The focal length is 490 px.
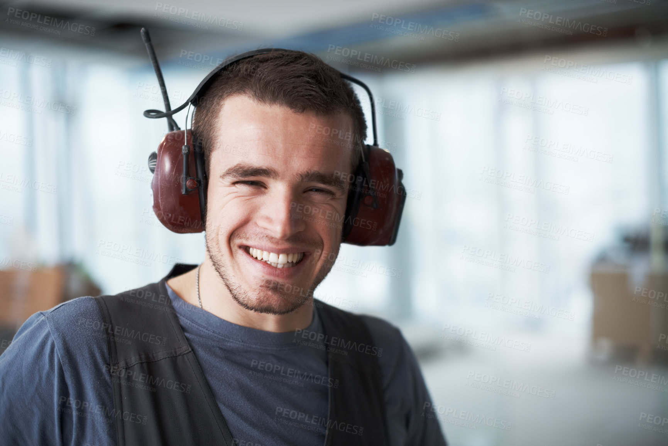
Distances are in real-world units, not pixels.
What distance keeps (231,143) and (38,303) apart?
2468mm

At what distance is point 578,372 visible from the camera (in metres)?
4.12

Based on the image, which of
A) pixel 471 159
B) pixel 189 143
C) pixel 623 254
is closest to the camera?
pixel 189 143

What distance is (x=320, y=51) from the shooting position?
220 inches

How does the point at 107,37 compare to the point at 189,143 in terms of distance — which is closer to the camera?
the point at 189,143

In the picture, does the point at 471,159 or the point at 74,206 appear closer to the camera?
the point at 471,159

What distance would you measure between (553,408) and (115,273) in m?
5.16

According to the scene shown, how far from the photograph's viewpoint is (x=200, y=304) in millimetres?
1094

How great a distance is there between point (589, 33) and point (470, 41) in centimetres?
100

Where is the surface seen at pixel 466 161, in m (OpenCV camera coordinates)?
(1.31, -0.61, 4.89)

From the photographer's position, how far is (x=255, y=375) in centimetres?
103

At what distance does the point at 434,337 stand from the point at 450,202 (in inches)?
56.3

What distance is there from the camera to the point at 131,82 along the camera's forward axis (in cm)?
613

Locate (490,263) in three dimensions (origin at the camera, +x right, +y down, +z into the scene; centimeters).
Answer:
(141, 37, 445)

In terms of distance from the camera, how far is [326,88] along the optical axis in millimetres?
1055

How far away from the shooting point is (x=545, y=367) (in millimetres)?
4230

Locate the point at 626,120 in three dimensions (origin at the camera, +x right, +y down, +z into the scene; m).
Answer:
(2.35, -0.82, 3.96)

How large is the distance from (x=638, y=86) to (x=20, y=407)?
4.51 metres

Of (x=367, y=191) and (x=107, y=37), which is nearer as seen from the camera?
(x=367, y=191)

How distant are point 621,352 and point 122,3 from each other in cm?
503

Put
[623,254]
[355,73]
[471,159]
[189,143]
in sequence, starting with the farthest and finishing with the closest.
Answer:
[355,73] → [471,159] → [623,254] → [189,143]

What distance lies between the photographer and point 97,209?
6051mm

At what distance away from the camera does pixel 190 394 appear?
0.95 metres
